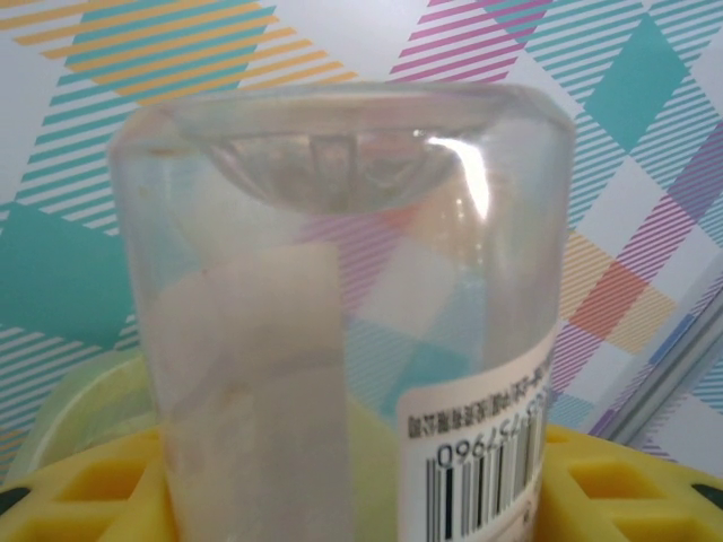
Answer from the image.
**At what distance from the camera does the point at (678,49) appear, in cm? Just the number.**
39.4

**Which one is less deep in the scene, the point at (572,369) or the point at (116,59)?**
point at (116,59)

**what depth is the point at (686,308) at
(Unit: cm) Just the number.**
60.2

**Roughly how far is the point at (634,113) from the point at (189,344) in the actual scene, in cm? Just the number.**
47.7

**Tell me which of the point at (41,383) and the point at (634,113) sits nearer to the lens.**
point at (41,383)

